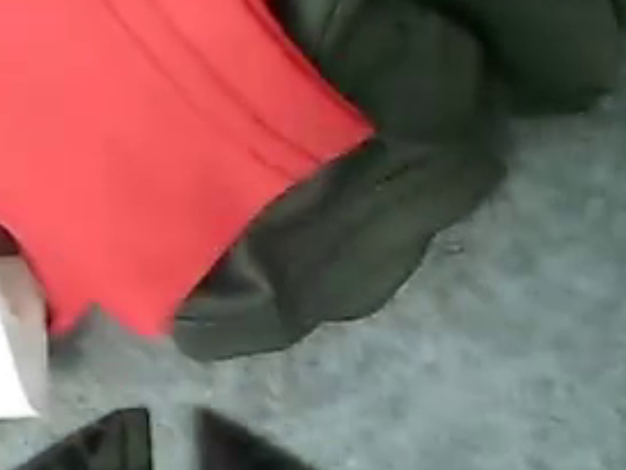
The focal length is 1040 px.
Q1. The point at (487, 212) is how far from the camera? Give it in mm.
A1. 227 mm

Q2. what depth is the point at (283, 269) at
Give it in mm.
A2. 193 mm

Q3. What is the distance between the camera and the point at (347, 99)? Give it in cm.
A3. 18.0 cm

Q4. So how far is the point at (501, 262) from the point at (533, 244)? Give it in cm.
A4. 0.8 cm

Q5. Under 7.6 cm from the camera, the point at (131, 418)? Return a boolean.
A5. false

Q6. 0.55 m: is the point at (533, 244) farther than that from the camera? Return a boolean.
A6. false

